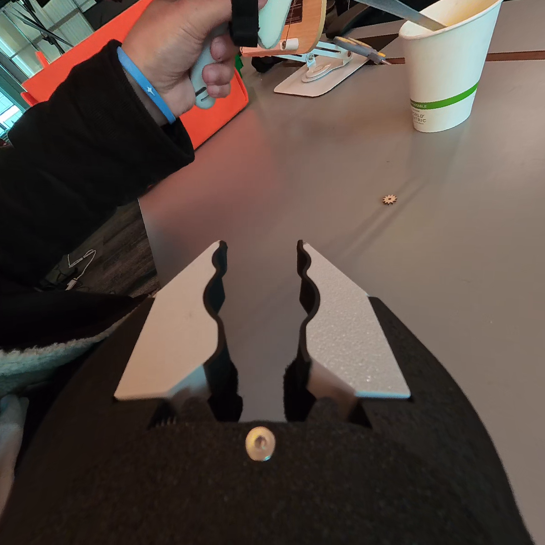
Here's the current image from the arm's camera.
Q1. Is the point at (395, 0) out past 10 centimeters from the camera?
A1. Yes

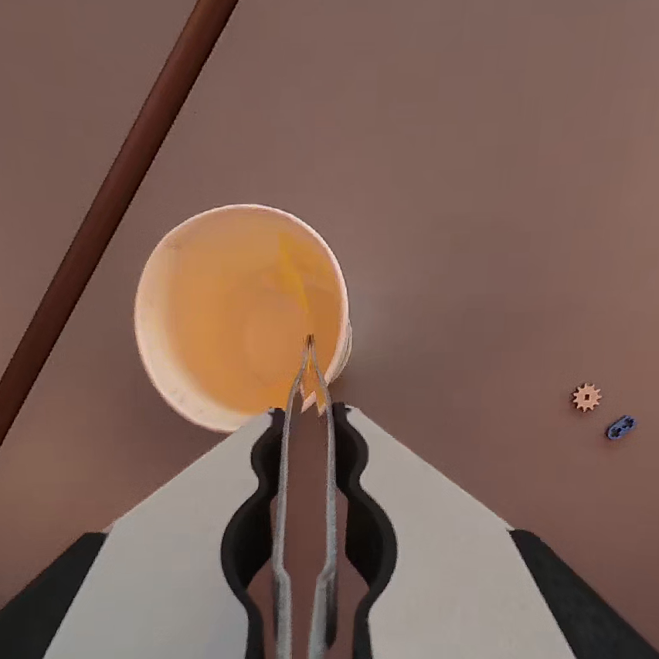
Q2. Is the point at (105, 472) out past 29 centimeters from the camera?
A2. Yes

